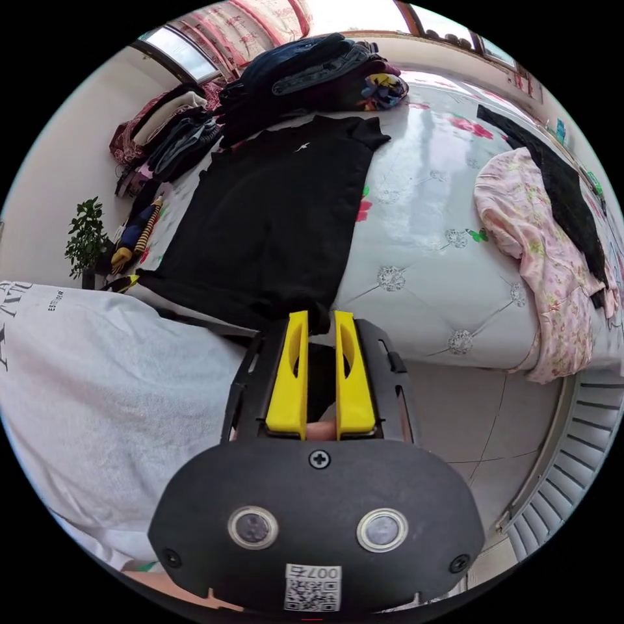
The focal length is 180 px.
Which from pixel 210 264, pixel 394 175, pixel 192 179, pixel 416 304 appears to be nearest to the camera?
pixel 416 304

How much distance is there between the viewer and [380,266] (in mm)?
217

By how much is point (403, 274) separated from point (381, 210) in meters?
0.110

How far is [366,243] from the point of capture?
230mm

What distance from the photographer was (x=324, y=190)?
270 millimetres

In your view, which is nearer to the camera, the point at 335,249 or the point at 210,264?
the point at 335,249

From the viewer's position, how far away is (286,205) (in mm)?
288

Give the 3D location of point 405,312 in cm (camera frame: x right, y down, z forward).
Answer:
(11.2, -0.6, 20.2)

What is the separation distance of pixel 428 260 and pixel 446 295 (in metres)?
0.050

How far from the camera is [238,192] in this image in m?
0.346

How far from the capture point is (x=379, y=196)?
0.238m

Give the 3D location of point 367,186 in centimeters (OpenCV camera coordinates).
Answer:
(9.3, -21.9, 24.8)

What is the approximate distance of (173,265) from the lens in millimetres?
375

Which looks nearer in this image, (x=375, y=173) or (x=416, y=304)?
(x=416, y=304)

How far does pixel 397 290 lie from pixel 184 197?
0.778 m

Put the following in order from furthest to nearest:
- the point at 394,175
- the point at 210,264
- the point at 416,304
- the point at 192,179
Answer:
the point at 192,179 > the point at 210,264 > the point at 394,175 > the point at 416,304

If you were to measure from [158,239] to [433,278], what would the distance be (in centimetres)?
81.8

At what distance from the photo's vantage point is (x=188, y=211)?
0.424 metres

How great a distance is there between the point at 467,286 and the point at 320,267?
0.196 m

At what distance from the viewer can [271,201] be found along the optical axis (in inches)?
11.93

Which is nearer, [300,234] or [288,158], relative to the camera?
[300,234]

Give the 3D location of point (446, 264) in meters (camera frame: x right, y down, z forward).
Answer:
(0.172, -0.069, 0.190)

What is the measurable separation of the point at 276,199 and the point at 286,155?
165 mm
